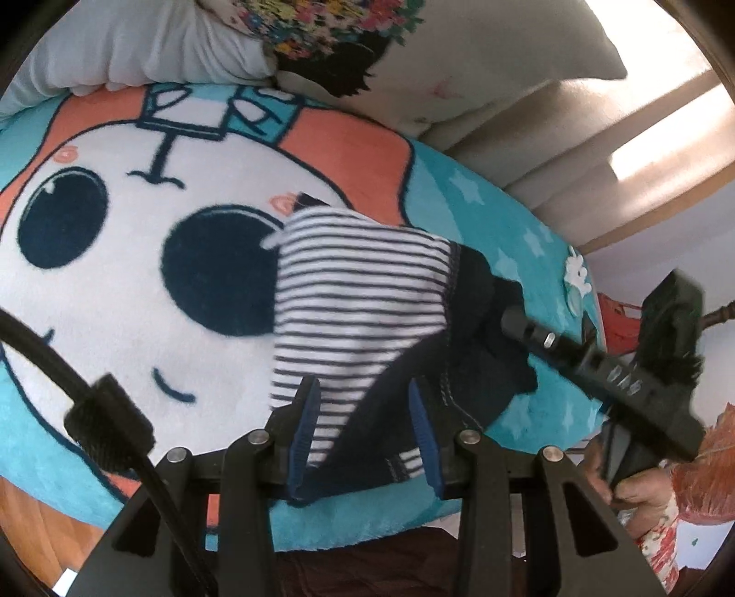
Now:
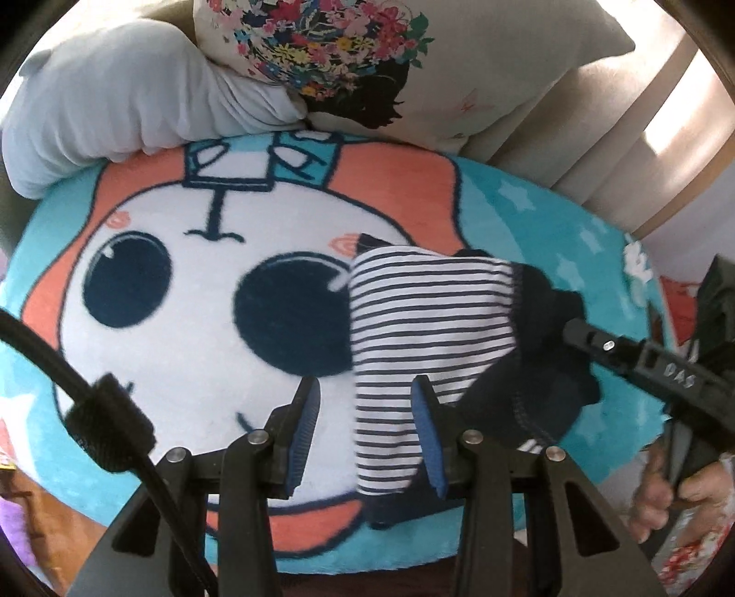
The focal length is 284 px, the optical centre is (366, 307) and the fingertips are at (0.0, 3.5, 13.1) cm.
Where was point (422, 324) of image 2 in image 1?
[350, 288]
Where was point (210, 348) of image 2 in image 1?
[133, 296]
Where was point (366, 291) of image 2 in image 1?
[297, 250]
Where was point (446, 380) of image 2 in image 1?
[370, 349]
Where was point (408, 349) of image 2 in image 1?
[333, 313]
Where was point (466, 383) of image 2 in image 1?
[391, 356]
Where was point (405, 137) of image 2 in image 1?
[368, 111]
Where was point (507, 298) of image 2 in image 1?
[442, 276]
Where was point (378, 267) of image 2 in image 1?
[313, 226]
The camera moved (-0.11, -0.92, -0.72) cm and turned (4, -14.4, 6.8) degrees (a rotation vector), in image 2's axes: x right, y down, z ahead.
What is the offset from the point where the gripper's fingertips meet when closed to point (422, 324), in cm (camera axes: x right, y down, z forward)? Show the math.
Same point in image 1: (350, 288)
Lens distortion: small
Corrected for the turn = (350, 288) rotated by (-4, 14.4, -6.8) degrees = (421, 306)
Disparity in y = 306 − 324 = -18 px
Pixels from centre = 306 − 307 = -1 px
Depth = (focal length × move down − pixels from centre × move ahead) ÷ disparity = (284 × (-0.92) − (-1) × (-0.72)) ÷ (-18) = (-261.28 − 0.72) ÷ (-18) = -262 ÷ (-18) = 14.6 cm
Right of the camera = (x − centre x) × depth ÷ focal length = (422 − 366) × 14.6 ÷ 284 = 2.9 cm
Down from the camera = (y − centre y) × depth ÷ focal length = (324 − 307) × 14.6 ÷ 284 = 0.9 cm
From the fingertips = (right, down, depth) − fingertips = (2.9, 0.9, 14.6) − (0.0, 3.5, 13.1) = (2.9, -2.6, 1.5) cm
Between the fingers? no
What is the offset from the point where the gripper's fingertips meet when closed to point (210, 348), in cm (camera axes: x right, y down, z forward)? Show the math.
Same point in image 1: (133, 296)
Lens distortion: too large to triangulate
Depth ≈ 16.6 cm
Right of the camera ≈ -10.3 cm
Down from the camera ≈ 2.7 cm
From the fingertips = (right, down, depth) − fingertips = (-10.3, 2.7, 16.6) − (0.0, 3.5, 13.1) = (-10.3, -0.8, 3.5) cm
Between the fingers? no
